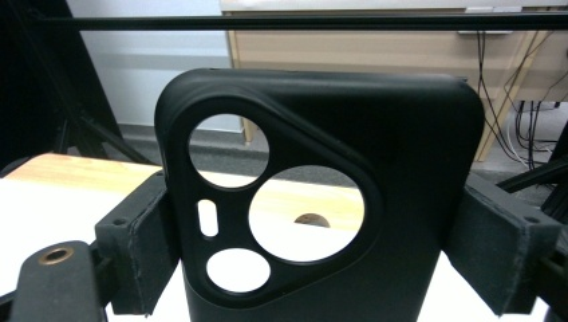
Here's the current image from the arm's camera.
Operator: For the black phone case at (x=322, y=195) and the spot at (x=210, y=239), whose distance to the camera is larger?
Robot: the black phone case at (x=322, y=195)
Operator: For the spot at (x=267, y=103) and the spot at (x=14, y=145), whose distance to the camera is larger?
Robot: the spot at (x=14, y=145)
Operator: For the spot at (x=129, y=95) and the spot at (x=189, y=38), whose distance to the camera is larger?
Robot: the spot at (x=129, y=95)
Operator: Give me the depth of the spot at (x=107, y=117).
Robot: about 1.39 metres
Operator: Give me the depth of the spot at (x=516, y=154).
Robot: about 1.40 metres
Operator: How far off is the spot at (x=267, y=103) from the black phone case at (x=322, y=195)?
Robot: about 0.37 metres
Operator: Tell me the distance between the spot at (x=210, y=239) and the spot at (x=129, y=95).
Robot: about 1.78 metres
